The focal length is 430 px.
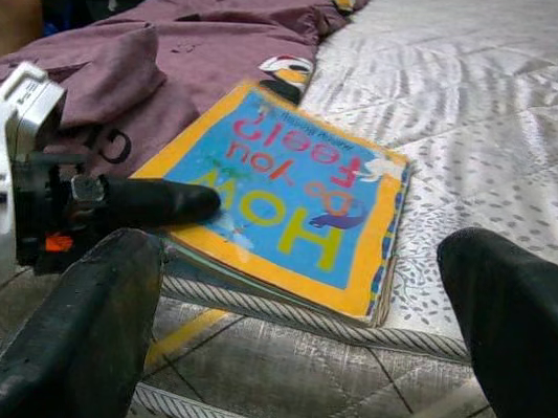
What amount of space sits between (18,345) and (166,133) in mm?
299

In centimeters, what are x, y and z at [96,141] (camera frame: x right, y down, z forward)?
(-13.0, -4.8, 30.4)

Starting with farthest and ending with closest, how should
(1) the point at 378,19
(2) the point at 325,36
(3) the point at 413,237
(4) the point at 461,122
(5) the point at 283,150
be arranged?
1. (1) the point at 378,19
2. (2) the point at 325,36
3. (4) the point at 461,122
4. (5) the point at 283,150
5. (3) the point at 413,237

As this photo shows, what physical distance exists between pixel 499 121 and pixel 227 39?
398mm

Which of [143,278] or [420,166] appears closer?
[143,278]

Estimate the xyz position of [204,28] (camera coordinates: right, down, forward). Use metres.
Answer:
(-0.117, -0.283, 0.674)

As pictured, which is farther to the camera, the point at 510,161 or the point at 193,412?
the point at 510,161

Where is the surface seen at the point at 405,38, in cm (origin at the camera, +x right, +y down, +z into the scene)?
(21.8, -29.3, 74.0)

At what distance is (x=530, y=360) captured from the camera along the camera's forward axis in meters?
0.068

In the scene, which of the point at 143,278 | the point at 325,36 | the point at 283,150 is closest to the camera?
the point at 143,278

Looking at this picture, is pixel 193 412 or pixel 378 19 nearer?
pixel 193 412

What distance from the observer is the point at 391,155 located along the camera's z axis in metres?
0.383

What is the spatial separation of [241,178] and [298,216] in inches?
2.05

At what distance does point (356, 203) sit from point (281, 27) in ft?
1.470

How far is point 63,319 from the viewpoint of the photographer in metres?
0.061

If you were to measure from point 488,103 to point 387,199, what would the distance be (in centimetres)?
25.2

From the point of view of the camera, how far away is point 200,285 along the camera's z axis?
256mm

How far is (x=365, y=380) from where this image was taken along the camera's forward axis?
0.222m

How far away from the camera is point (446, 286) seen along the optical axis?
100 millimetres

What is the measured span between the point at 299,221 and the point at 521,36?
0.671 m

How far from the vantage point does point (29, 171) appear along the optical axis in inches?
8.00

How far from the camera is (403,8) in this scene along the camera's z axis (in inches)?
37.06

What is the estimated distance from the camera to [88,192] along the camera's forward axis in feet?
0.669
